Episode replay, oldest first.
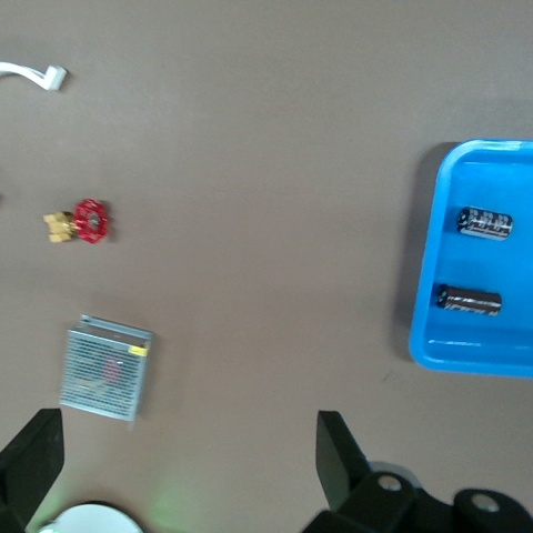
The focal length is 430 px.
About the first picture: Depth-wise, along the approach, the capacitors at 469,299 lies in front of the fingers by 32.2 centimeters.
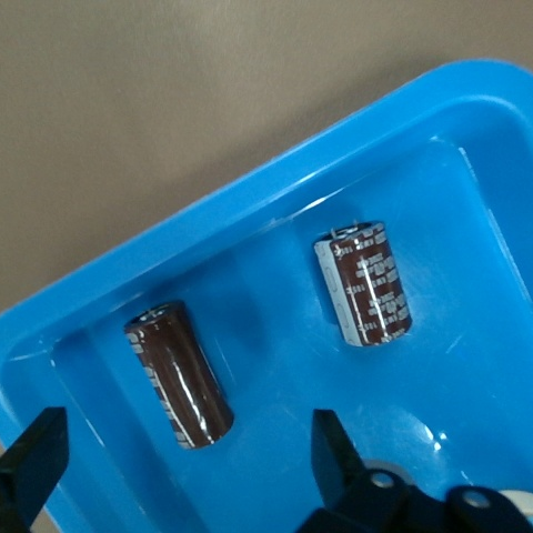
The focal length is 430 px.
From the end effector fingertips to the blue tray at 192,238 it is 7.5 centimeters.
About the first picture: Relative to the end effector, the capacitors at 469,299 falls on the right.
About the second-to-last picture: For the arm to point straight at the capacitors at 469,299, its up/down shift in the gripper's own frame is 0.2 centimeters up.
